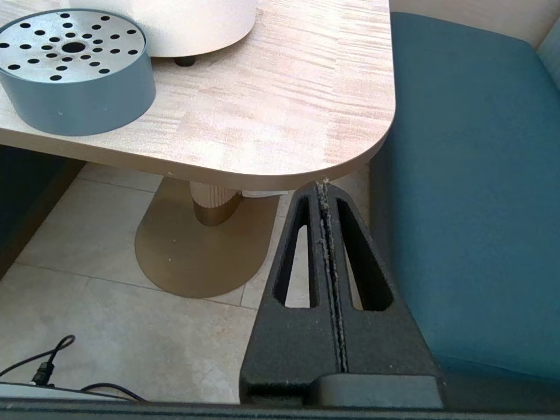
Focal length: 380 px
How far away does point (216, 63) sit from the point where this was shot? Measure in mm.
The camera is separated from point (216, 63) by 399 mm.

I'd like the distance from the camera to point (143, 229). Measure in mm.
Measured from the camera, point (143, 229) is 1151 mm away.

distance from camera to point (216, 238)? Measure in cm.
Point (216, 238) lies at roughly 114.8 cm from the camera.

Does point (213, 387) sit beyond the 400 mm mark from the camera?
yes

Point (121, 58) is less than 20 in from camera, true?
yes

